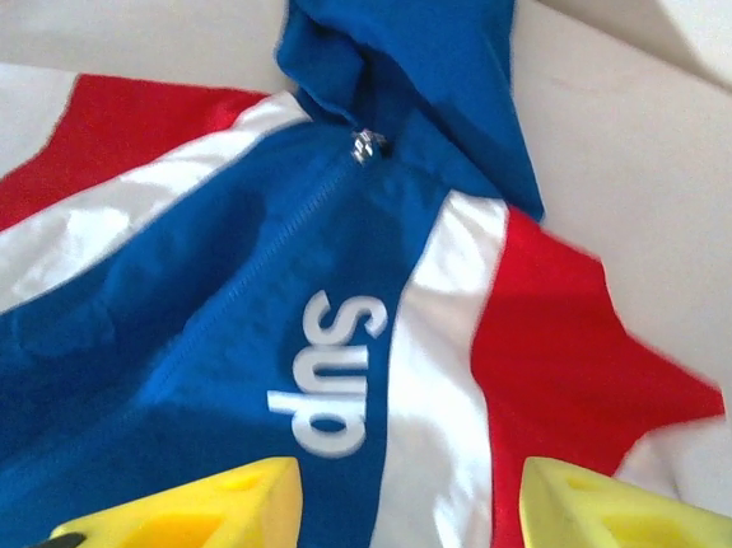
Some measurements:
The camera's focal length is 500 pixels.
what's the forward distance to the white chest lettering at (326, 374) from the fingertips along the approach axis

approximately 15.0 cm

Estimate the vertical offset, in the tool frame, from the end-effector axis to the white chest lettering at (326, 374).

7.9 cm down

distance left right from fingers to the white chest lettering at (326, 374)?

4.4 cm left

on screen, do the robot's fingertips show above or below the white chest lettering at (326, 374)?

below

